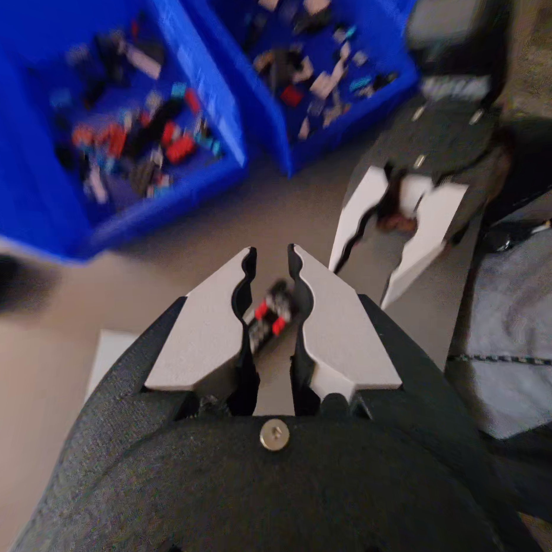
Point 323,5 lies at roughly 31 centimetres from the camera.
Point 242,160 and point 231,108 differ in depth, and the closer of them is point 231,108.
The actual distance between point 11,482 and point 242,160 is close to 42 centimetres.
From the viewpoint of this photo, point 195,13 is 21 centimetres away.
